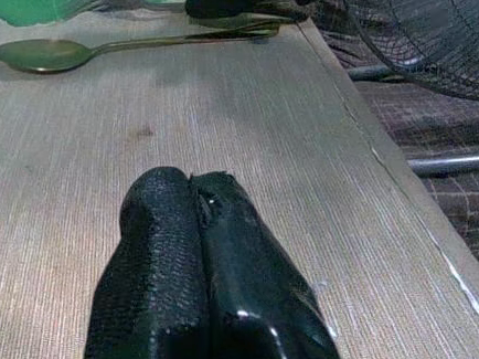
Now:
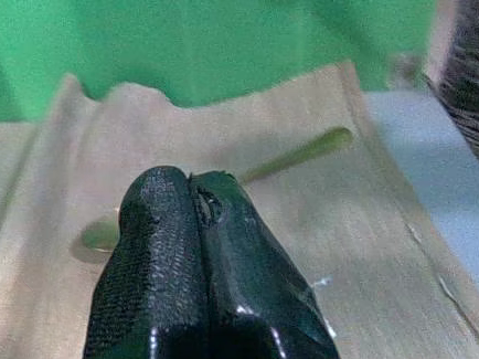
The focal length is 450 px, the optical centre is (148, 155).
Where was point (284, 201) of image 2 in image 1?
[138, 99]
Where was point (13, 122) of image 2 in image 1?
out of view
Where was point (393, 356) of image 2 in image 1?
hidden
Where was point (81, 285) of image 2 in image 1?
out of view
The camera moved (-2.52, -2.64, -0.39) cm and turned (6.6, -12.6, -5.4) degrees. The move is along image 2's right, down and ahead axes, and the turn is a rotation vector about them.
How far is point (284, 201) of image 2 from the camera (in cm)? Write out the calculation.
Same point in image 1: (138, 99)
Lens distortion: small
Corrected for the turn = (138, 99) rotated by (-6.6, 12.6, 5.4) degrees = (241, 155)
Parallax in y = 155 - 201 = -46 px
Pixels from centre = 155 - 155 = 0 px
Depth = (focal length * move down - pixels from centre * move ahead) / parallax = (450 * (-2.64) - 0 * (-0.39)) / (-46) = (-1188 - 0) / (-46) = -1188 / (-46) = 25.8 cm
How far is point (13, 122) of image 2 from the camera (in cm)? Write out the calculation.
Same point in image 1: out of view, so can't triangulate
Depth by eye ≈ 41.4 cm
